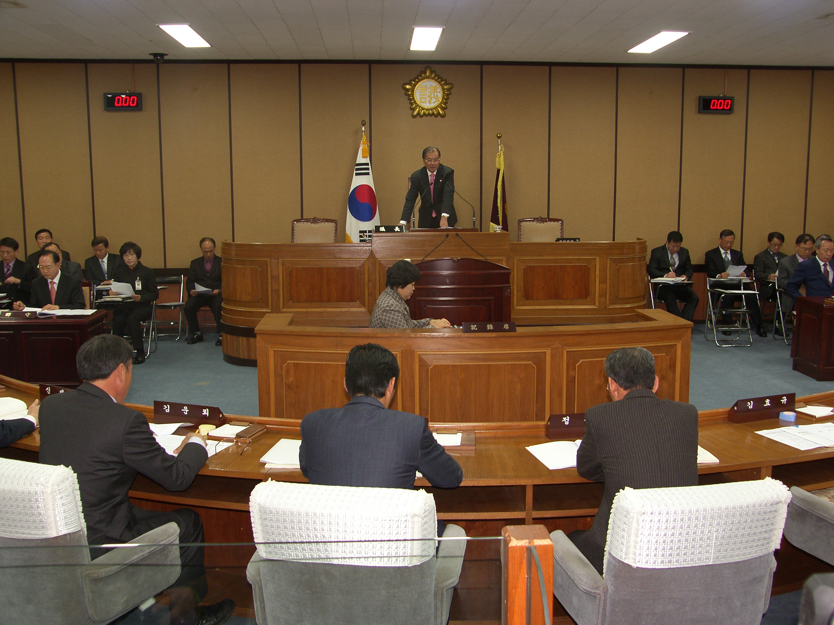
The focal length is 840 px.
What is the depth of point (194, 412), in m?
3.785
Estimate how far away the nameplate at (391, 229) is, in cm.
876.1
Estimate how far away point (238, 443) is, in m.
3.467
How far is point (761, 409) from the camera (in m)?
3.767
